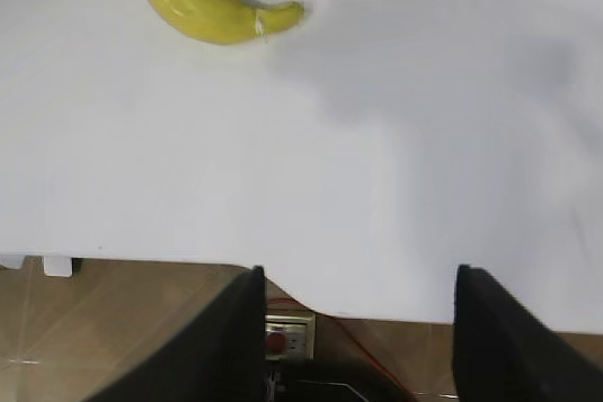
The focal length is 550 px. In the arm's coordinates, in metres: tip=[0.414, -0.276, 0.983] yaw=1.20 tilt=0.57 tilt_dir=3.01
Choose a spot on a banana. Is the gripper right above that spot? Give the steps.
Banana: at (191, 2)
Where the gripper would land: (401, 276)
Offset right in the picture ~ -0.112 m
Offset up in the picture ~ 0.153 m
Picture right, in the arm's axes = (cos(yaw), sin(yaw)) = (cos(1.20), sin(1.20)) = (0.362, 0.932)
Picture up, in the arm's axes = (-sin(yaw), cos(yaw)) = (-0.932, 0.362)
Move = offset right * picture right + offset up * picture up = -0.112 * (0.362, 0.932) + 0.153 * (-0.932, 0.362) = (-0.183, -0.049) m
Goal = tip + move = (0.414, -0.276) + (-0.183, -0.049) = (0.231, -0.325) m
Length of the move = sqrt((-0.183)**2 + (-0.049)**2) = 0.189 m
Lined up (within 0.02 m)? 0.189 >= 0.02, so no
